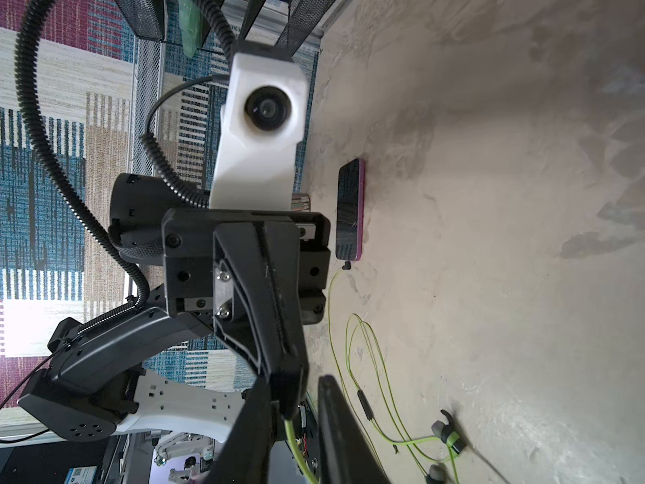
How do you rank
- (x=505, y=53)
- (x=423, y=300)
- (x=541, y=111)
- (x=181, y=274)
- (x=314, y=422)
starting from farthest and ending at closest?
1. (x=314, y=422)
2. (x=423, y=300)
3. (x=505, y=53)
4. (x=541, y=111)
5. (x=181, y=274)

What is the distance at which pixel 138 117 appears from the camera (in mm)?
584

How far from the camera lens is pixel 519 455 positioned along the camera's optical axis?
0.211m

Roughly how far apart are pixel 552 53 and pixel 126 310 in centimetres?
43.2

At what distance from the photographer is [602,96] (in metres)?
0.185

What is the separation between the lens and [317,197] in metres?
0.596

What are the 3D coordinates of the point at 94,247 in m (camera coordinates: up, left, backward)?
(-0.012, 0.558, -0.607)

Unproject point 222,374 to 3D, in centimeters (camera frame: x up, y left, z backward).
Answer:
(-38.7, 31.5, -82.5)

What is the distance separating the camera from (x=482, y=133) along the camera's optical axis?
0.255 metres

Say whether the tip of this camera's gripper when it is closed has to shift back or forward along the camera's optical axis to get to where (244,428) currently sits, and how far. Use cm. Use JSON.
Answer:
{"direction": "back", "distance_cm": 2.6}

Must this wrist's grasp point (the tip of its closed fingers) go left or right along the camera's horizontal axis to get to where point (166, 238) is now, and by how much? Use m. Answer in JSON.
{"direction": "left", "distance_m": 0.073}

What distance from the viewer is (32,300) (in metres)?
0.580

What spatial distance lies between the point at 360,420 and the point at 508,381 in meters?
0.233

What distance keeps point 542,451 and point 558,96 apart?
225 mm

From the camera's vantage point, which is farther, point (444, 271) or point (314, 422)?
point (314, 422)

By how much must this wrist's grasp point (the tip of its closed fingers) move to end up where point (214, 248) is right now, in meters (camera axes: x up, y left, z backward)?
(0.047, 0.046, -0.038)

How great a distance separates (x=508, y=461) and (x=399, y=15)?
464mm

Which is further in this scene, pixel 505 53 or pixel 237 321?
pixel 505 53

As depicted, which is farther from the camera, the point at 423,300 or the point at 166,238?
the point at 423,300

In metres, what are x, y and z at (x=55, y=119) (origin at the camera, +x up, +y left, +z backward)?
(0.250, 0.585, -0.532)

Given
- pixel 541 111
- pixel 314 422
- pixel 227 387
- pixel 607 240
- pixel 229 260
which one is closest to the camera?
pixel 229 260

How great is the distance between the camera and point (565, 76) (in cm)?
20.2

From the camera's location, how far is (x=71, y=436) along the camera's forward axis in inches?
11.64

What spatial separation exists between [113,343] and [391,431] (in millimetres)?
323

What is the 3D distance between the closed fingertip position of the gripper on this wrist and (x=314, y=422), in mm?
499

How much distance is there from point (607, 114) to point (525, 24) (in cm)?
9.9

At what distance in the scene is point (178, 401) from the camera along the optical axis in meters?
0.397
